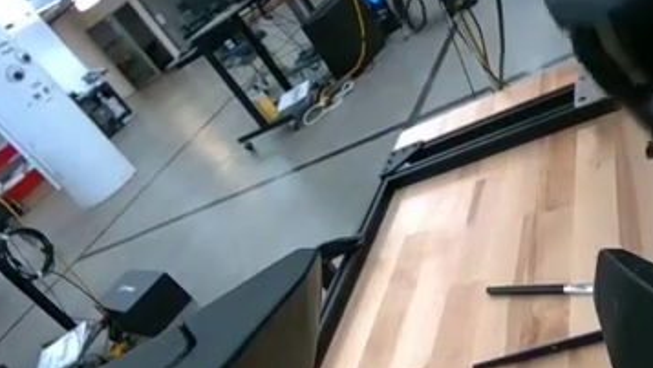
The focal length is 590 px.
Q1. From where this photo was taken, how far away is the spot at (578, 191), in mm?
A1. 584

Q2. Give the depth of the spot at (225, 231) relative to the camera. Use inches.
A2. 150.3

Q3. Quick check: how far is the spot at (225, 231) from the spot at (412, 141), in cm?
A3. 302.3

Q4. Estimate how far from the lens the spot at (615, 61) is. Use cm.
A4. 24.2

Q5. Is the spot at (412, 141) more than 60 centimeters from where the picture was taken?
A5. Yes.

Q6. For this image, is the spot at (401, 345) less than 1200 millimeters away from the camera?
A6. Yes.

